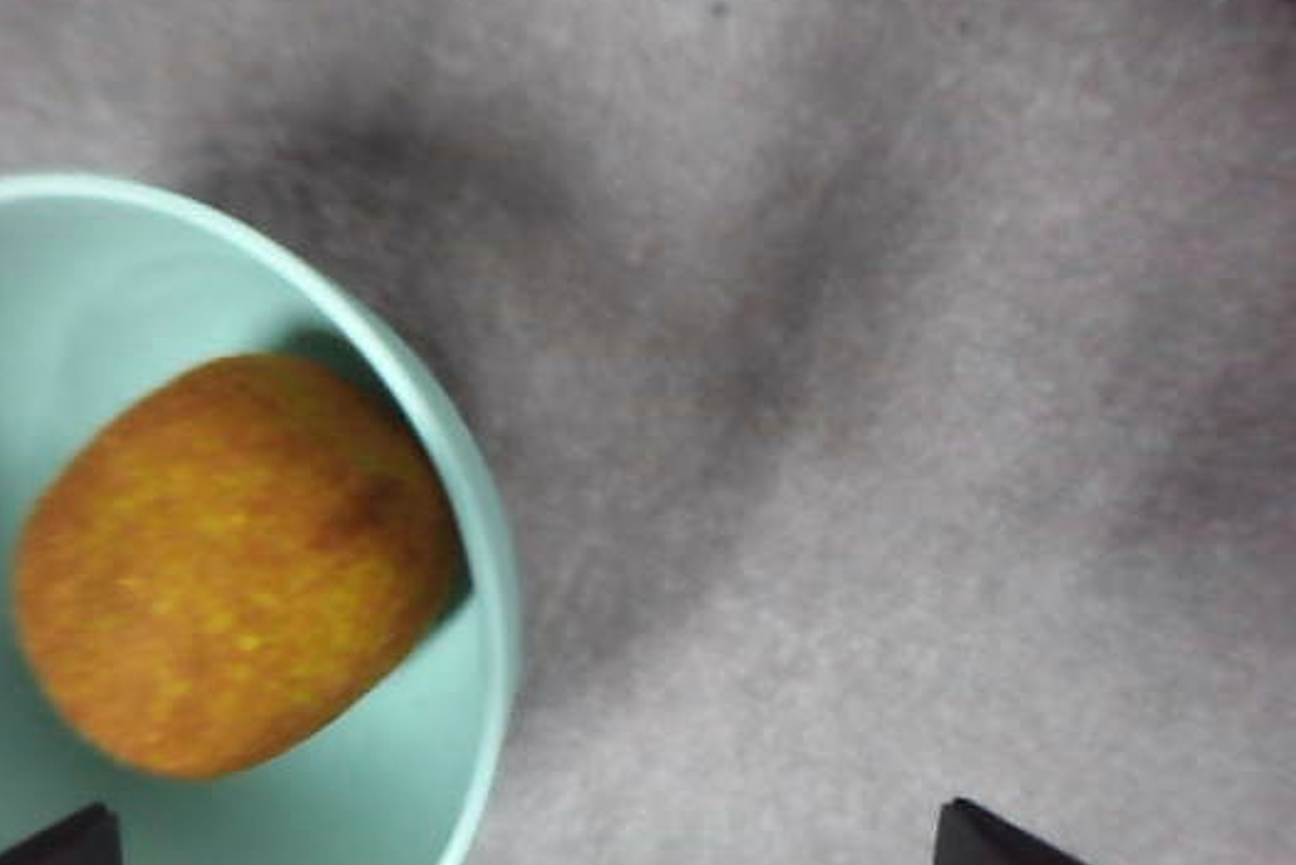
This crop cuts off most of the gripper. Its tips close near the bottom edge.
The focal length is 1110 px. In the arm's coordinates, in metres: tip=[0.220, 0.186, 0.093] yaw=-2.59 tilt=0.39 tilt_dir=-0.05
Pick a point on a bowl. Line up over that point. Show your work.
Bowl: at (1, 316)
Going straight down, the gripper lands at: (661, 690)
Offset right in the image ≈ -0.096 m
Offset up in the image ≈ 0.060 m
Image right, in the arm's axes = (cos(yaw), sin(yaw)) = (cos(-2.59), sin(-2.59)) = (-0.852, -0.524)
Image up, in the arm's axes = (-sin(yaw), cos(yaw)) = (0.524, -0.852)
Move = offset right * image right + offset up * image up = -0.096 * (-0.852, -0.524) + 0.060 * (0.524, -0.852) = (0.113, -0.001) m
New position = tip + move = (0.220, 0.186) + (0.113, -0.001) = (0.333, 0.185) m
Distance to move = sqrt(0.113^2 + (-0.001)^2) = 0.113 m
Lined up already (within 0.02 m)? 0.113 >= 0.02, so no
